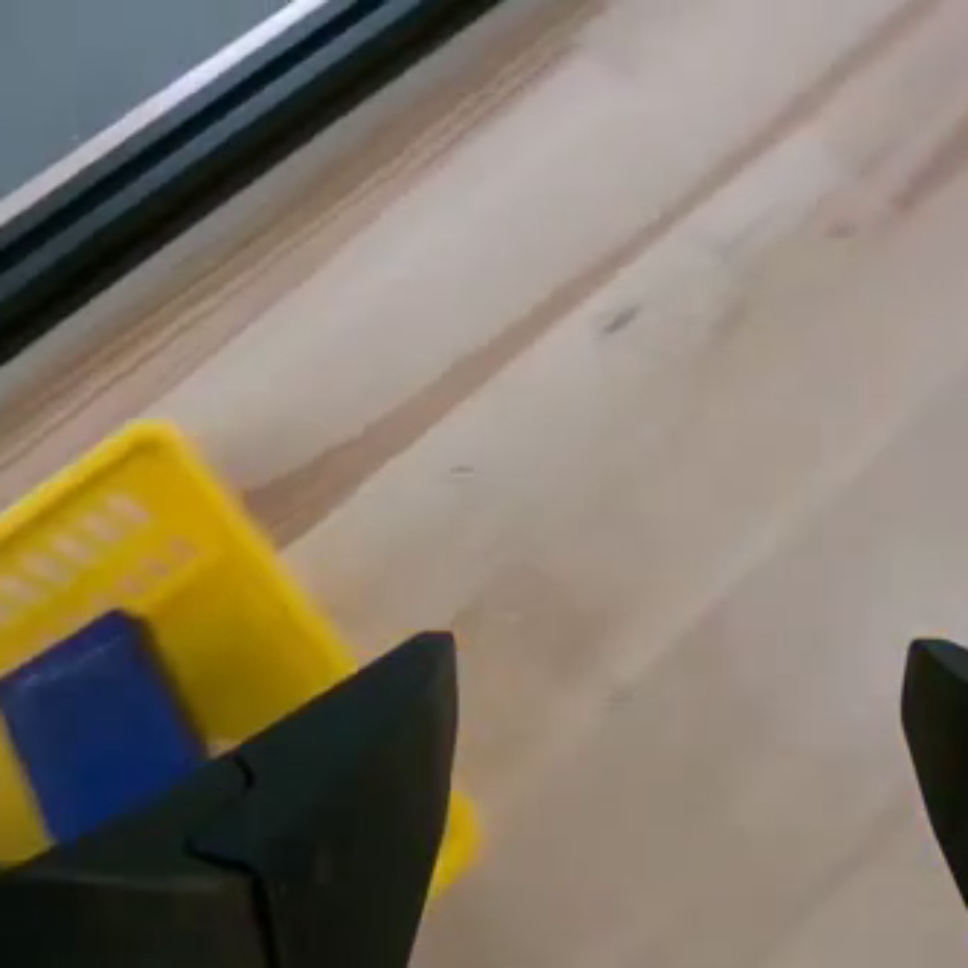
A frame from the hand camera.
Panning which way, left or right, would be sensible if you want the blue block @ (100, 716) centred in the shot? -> Left
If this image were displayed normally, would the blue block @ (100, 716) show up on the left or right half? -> Left
